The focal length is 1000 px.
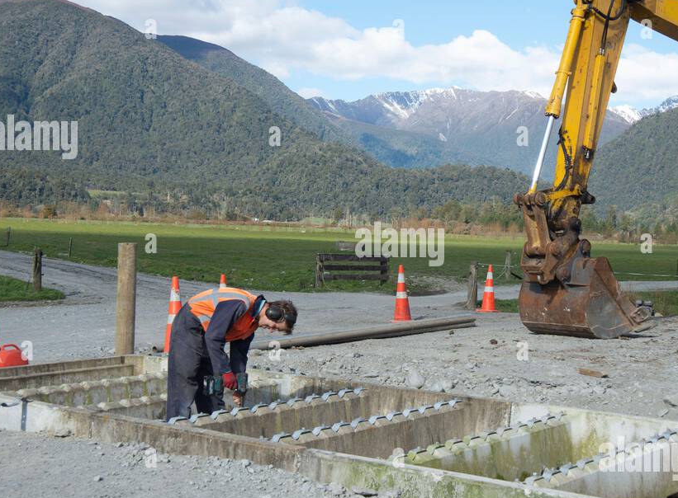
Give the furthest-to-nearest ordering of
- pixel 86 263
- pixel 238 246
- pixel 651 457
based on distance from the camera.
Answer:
pixel 238 246 → pixel 86 263 → pixel 651 457

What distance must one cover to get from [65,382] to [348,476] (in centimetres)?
479

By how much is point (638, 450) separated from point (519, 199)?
7.35 meters

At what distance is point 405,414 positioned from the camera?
322 inches

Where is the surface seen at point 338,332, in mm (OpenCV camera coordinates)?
(-11, 1234, 14706)

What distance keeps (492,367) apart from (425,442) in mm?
4091

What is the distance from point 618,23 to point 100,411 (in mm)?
9790

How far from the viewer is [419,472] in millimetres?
5952

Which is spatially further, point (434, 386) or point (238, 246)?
point (238, 246)

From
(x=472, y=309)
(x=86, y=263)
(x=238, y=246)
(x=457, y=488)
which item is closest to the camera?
(x=457, y=488)

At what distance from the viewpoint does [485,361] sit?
41.3 ft

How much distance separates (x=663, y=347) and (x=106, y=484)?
9.88 metres

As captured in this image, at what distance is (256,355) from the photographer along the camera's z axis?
13.1 m

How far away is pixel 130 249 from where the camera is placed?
35.4 feet

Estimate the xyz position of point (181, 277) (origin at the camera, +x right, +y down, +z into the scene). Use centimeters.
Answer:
(-454, 83, 2918)

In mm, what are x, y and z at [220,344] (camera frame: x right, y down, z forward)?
(-952, 773, 8137)

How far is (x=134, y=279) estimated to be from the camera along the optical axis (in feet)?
35.1

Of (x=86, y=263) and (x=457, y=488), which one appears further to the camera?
(x=86, y=263)

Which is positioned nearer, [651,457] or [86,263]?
[651,457]

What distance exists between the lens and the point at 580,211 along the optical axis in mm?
15066

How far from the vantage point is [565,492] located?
18.2 feet

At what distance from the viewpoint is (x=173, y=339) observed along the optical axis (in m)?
8.58

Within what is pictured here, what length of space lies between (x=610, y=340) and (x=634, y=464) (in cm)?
778
